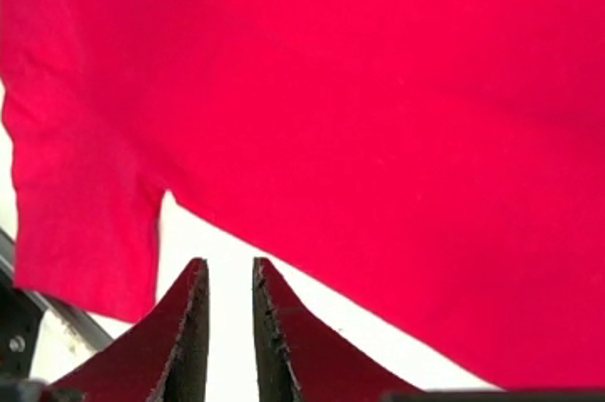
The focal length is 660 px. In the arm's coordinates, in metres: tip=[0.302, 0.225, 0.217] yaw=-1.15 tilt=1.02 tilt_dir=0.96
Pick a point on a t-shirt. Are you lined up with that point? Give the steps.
T-shirt: at (416, 22)
Going straight down, the gripper lands at: (518, 195)
Offset right in the picture ~ -0.050 m
Offset up in the picture ~ 0.086 m
Picture right, in the arm's axes = (cos(yaw), sin(yaw)) = (cos(-1.15), sin(-1.15)) = (0.408, -0.913)
Picture up, in the arm's axes = (-sin(yaw), cos(yaw)) = (0.913, 0.408)
Move = offset right * picture right + offset up * picture up = -0.050 * (0.408, -0.913) + 0.086 * (0.913, 0.408) = (0.058, 0.081) m
New position = tip + move = (0.302, 0.225) + (0.058, 0.081) = (0.360, 0.306) m
Length of the move = sqrt(0.058**2 + 0.081**2) = 0.100 m
Lined up (within 0.02 m)? 0.100 >= 0.02, so no
